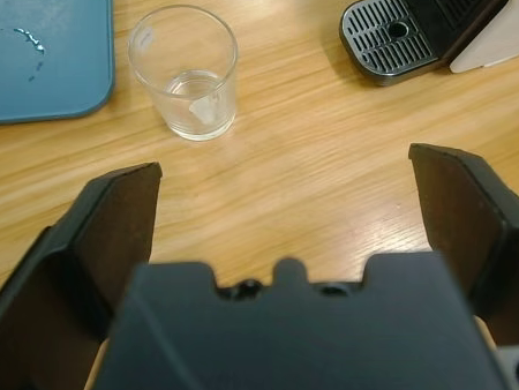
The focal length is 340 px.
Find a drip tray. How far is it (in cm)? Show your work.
Position in the image: (385, 43)
Endpoints: (362, 0), (405, 77)
Span in pixels = √((405 − 362)² + (77 − 0)²) = 88 px
Real span ≈ 8.6 cm
Depth = focal length × real span ÷ span in pixels = 340 × 8.6 ÷ 88 = 33.2 cm
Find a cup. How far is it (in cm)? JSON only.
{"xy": [183, 51], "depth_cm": 31.5}
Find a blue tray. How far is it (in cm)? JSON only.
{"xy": [12, 46], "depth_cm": 30.2}
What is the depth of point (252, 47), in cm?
33.1
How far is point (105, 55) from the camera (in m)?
0.309
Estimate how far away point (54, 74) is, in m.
0.300
